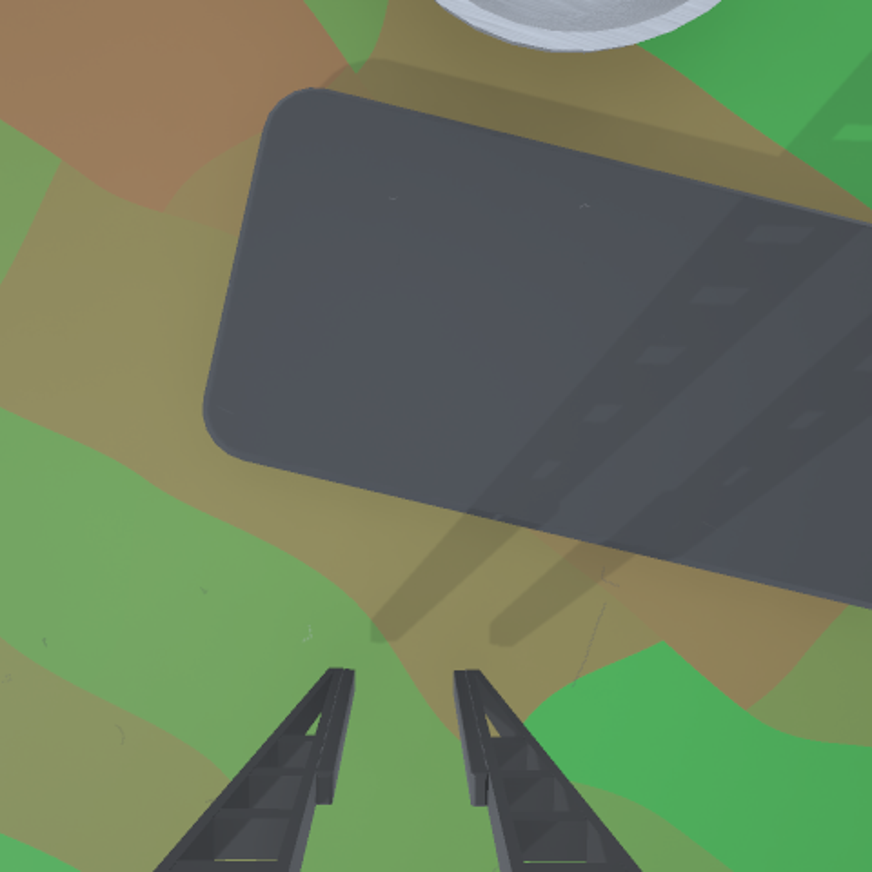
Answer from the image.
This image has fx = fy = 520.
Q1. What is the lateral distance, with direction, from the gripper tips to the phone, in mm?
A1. right: 38

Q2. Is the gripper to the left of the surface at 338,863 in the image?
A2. no

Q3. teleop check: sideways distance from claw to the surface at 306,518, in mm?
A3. left: 20

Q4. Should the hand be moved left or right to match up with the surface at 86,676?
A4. left

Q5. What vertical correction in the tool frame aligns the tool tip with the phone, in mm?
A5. up: 64

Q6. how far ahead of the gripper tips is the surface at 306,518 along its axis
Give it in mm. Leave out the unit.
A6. 6

